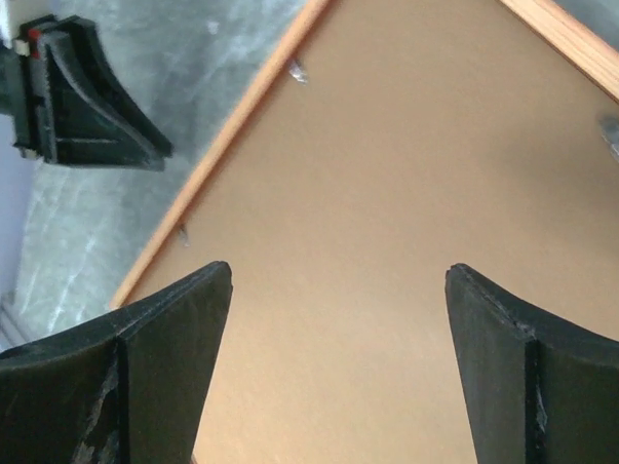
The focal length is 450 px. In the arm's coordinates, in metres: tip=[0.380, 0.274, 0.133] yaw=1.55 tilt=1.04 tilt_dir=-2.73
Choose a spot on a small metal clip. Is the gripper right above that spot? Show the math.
Small metal clip: pixel (614, 132)
Going straight down, the gripper lands at: (474, 254)
Offset right in the picture ≈ 0.070 m
Offset up in the picture ≈ 0.060 m
Picture right, in the arm's axes = (cos(yaw), sin(yaw)) = (cos(1.55), sin(1.55)) = (0.021, 1.000)
Picture up, in the arm's axes = (-sin(yaw), cos(yaw)) = (-1.000, 0.021)
Move = offset right × picture right + offset up × picture up = 0.070 × (0.021, 1.000) + 0.060 × (-1.000, 0.021) = (-0.059, 0.071) m
New position = tip + move = (0.380, 0.274) + (-0.059, 0.071) = (0.321, 0.345) m
Length of the move = √((-0.059)² + 0.071²) = 0.092 m
Lined up (within 0.02 m)? 0.092 ≥ 0.02, so no
